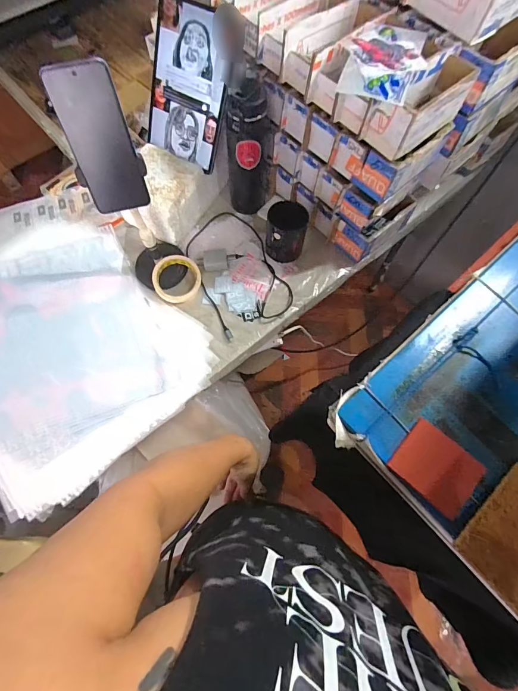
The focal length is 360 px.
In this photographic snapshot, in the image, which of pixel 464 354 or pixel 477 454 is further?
pixel 464 354

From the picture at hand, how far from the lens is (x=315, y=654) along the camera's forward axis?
0.206 metres

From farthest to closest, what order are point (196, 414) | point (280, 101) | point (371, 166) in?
point (196, 414) > point (280, 101) > point (371, 166)

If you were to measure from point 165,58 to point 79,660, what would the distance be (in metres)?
0.860

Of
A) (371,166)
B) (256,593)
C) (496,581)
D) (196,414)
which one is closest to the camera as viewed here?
(256,593)

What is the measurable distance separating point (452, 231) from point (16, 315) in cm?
116.2

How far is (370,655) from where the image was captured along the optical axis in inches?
9.60

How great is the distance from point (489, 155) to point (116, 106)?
0.846 m

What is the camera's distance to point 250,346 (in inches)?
27.54

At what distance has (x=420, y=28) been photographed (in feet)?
1.839

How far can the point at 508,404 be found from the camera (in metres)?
0.460

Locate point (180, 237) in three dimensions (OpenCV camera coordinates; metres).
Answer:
(-0.171, -0.236, 0.778)

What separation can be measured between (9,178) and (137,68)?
125.7 cm

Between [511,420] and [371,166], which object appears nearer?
[511,420]

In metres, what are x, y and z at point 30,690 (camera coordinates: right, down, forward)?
(-0.091, 0.137, 0.142)

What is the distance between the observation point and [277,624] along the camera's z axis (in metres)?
0.213

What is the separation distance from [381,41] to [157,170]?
442 mm

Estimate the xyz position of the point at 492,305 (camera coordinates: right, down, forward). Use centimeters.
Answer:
(34.3, -5.9, 52.3)

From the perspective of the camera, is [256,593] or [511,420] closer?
[256,593]

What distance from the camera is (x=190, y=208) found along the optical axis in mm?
766

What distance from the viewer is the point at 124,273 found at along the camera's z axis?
758 mm

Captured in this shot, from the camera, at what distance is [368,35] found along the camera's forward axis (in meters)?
0.534

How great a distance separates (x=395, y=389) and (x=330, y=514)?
104.5 centimetres
